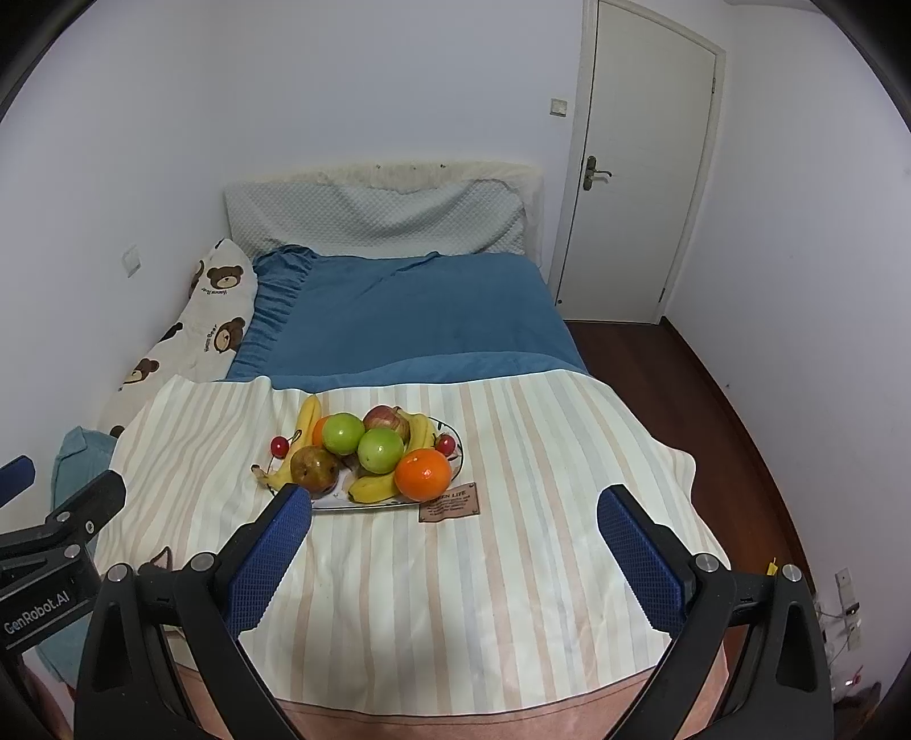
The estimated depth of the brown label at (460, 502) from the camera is 39 centimetres.
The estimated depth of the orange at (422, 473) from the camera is 37 centimetres.
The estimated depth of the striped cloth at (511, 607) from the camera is 29 centimetres.
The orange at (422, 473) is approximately 6 centimetres in width.
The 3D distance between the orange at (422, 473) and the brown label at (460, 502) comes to 6 centimetres.
